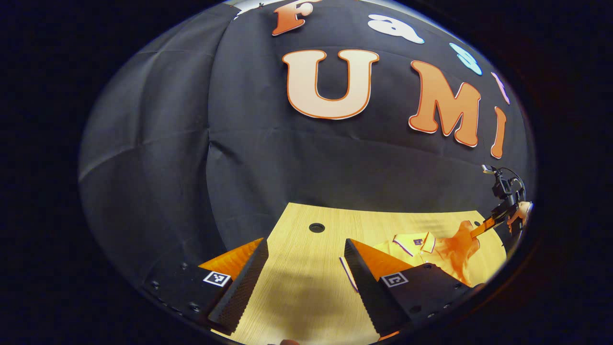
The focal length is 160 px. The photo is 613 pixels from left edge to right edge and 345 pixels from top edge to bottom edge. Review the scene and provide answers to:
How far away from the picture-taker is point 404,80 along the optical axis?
1.091 feet

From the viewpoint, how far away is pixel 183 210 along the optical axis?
0.389 m

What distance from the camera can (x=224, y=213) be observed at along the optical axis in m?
0.560

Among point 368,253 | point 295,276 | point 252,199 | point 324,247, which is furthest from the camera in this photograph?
point 252,199

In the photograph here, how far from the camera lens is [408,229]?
1.538 feet

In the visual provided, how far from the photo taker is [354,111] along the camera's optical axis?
0.433 m

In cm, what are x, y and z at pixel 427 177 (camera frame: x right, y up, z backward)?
(48.4, -0.7, -47.1)

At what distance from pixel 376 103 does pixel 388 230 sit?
508 millimetres

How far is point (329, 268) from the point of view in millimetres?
344

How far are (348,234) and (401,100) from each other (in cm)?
54.3

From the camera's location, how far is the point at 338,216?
1.895ft

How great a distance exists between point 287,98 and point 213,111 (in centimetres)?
27.7

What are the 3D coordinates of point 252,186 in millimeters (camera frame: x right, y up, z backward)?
(-208, -46, -561)

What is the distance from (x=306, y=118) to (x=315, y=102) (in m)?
0.070

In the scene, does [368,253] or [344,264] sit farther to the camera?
[344,264]

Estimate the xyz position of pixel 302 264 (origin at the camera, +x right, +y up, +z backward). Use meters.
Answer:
(-0.010, -0.277, -0.359)

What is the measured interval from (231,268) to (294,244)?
0.389 metres

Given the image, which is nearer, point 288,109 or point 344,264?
point 344,264

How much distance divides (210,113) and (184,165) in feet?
0.758

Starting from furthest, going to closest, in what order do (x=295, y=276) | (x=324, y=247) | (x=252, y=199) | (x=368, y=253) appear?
(x=252, y=199)
(x=324, y=247)
(x=295, y=276)
(x=368, y=253)

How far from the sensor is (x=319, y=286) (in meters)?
0.284

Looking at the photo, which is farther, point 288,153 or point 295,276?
point 288,153

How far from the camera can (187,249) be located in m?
0.381
